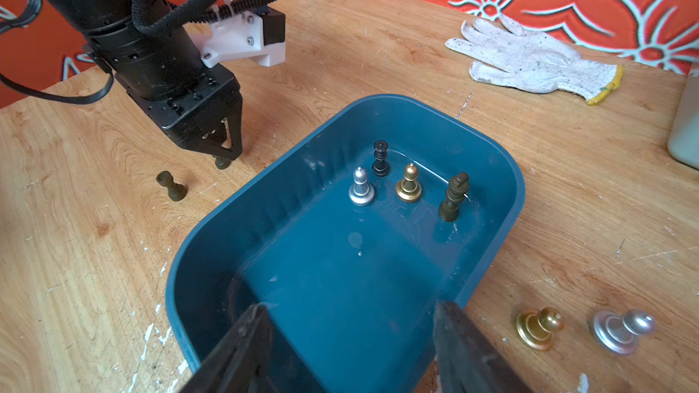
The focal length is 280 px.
Question: If you extend the line from the silver pawn seen at column 361, row 190 through the white glove seen at column 538, row 64 beyond the white glove seen at column 538, row 64, does it keep heading right or left horizontally?
Answer: Right.

Question: If the white glove seen at column 538, row 64 rolls and bumps the silver pawn seen at column 361, row 190, does the silver pawn seen at column 361, row 190 get pushed right or left as the camera sees it?
Answer: Left.

Question: Working up from the photo's lower edge, would the white glove seen at column 538, row 64 be met sooner than the silver pawn seen at column 361, row 190?
Answer: No.

